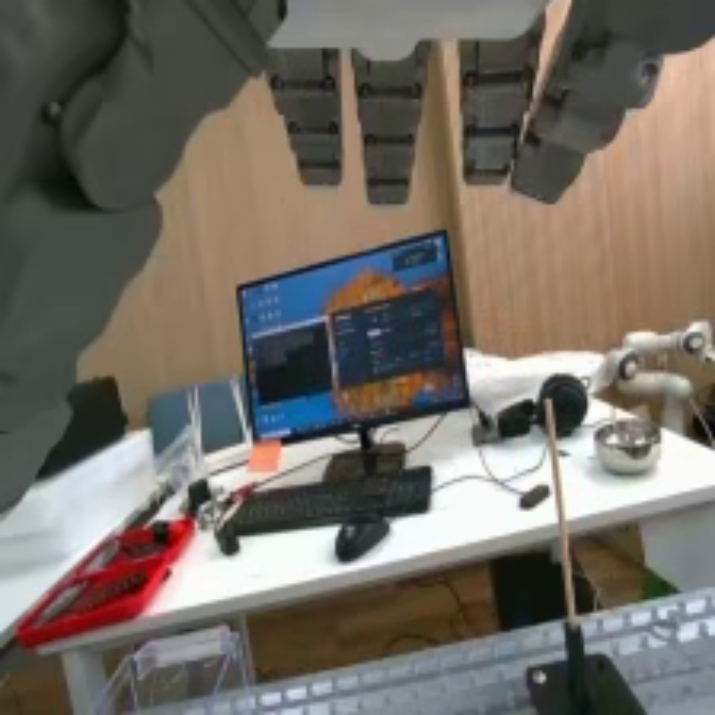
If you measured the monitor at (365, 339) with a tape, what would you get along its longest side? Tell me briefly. About 0.518m.
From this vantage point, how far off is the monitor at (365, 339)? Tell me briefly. About 1.054m.
